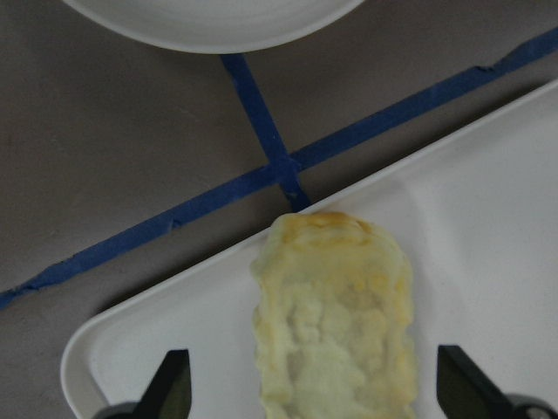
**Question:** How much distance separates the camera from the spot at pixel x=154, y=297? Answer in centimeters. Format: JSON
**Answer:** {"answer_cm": 20}

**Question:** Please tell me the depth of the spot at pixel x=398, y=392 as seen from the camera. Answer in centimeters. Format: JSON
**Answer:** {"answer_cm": 17}

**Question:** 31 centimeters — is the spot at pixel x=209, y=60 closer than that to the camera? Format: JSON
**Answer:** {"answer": true}

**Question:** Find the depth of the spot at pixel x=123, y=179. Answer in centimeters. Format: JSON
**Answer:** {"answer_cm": 20}

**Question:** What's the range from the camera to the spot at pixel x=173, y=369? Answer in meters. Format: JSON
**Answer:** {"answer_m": 0.13}

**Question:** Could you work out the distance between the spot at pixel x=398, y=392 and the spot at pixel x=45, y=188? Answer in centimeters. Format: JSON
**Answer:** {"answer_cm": 19}

